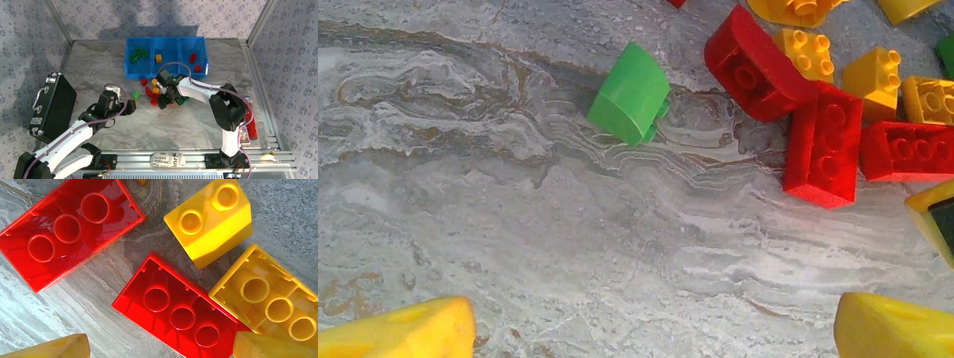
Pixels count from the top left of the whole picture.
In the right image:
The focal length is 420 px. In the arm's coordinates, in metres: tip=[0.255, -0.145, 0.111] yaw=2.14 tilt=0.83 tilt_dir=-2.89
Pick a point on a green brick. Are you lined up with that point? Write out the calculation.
Green brick: at (631, 96)
Where the gripper would land, going straight down: (579, 312)
Offset right in the image ≈ 0.013 m
Offset up in the image ≈ 0.091 m
Image right, in the arm's axes = (cos(yaw), sin(yaw)) = (cos(2.14), sin(2.14)) = (-0.539, 0.842)
Image up, in the arm's axes = (-sin(yaw), cos(yaw)) = (-0.842, -0.539)
Move = offset right × image right + offset up × image up = 0.013 × (-0.539, 0.842) + 0.091 × (-0.842, -0.539) = (-0.084, -0.038) m
New position = tip + move = (0.255, -0.145) + (-0.084, -0.038) = (0.171, -0.183) m
Distance to move = √((-0.084)² + (-0.038)²) = 0.092 m
Lined up (within 0.02 m)? 0.092 ≥ 0.02, so no
